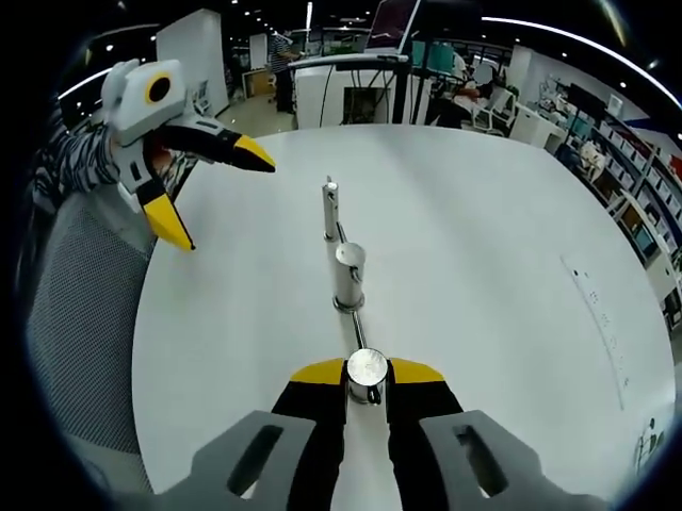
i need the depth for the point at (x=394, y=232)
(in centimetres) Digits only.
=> 24.8
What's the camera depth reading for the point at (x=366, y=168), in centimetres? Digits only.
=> 33.1
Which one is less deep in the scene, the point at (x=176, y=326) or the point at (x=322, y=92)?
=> point at (x=176, y=326)
